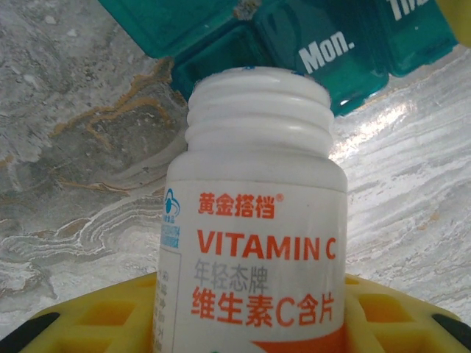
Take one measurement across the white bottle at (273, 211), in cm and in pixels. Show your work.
Physical span ≈ 4.2 cm
Edges: (164, 208), (346, 213)
Span in pixels = sqrt((346 - 164)^2 + (213 - 208)^2) = 182 px
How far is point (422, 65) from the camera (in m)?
0.09
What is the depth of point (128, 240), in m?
0.13
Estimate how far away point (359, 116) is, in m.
0.12
